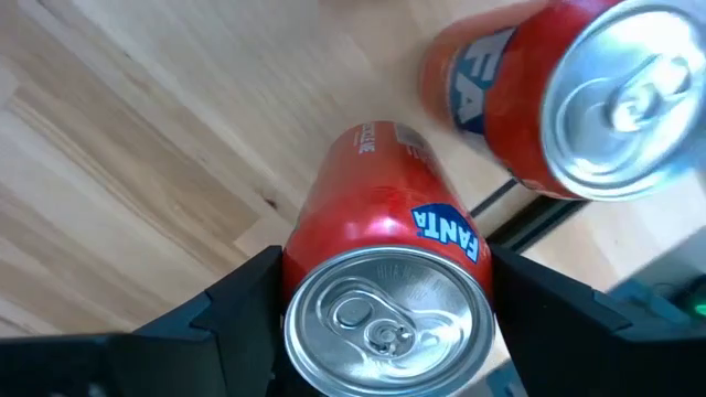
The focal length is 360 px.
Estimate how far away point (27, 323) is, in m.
0.30
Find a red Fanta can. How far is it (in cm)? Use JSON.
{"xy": [386, 275], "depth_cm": 8.2}
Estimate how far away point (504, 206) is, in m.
0.27
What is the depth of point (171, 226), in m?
0.28
